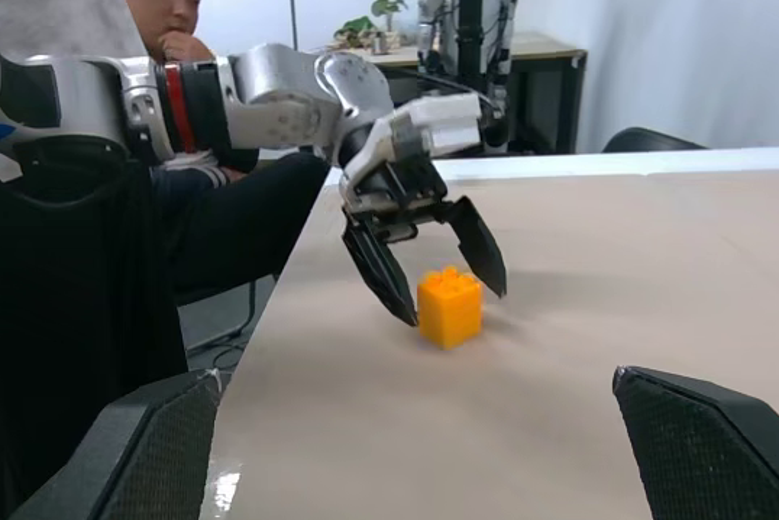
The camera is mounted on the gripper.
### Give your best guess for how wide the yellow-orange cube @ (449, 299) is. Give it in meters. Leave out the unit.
0.038

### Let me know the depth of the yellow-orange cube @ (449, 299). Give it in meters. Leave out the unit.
0.342

